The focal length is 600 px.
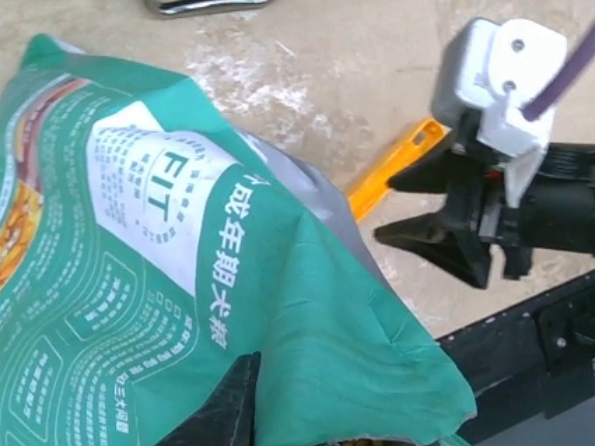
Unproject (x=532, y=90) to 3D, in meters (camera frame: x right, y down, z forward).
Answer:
(0.094, -0.053, 0.246)

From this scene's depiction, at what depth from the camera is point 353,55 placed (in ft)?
1.64

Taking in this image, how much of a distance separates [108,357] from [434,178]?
0.25 m

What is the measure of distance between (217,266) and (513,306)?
0.47 meters

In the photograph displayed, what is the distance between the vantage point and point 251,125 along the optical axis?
1.567ft

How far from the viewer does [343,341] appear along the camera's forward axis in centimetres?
11.7

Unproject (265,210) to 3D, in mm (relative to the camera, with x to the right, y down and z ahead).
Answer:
(-8, -3, 153)

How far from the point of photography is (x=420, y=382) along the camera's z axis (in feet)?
0.39

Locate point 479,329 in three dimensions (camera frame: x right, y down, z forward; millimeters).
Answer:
(169, 99, 554)

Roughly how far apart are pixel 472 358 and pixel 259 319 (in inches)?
17.71

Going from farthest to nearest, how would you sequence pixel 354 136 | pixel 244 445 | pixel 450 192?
pixel 354 136 → pixel 450 192 → pixel 244 445

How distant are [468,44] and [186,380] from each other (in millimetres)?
176

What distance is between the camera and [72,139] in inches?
8.51

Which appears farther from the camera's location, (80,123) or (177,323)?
(80,123)

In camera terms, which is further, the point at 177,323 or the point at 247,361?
the point at 177,323

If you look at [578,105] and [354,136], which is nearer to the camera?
[354,136]

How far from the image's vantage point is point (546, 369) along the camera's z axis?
22.57 inches

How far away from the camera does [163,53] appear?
0.45 m

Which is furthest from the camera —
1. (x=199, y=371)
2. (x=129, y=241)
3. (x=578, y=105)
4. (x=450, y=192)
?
(x=578, y=105)

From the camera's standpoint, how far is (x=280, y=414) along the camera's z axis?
0.325 ft

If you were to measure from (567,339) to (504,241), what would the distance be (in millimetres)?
339

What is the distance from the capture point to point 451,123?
0.26m

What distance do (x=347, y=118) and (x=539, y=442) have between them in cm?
37.3
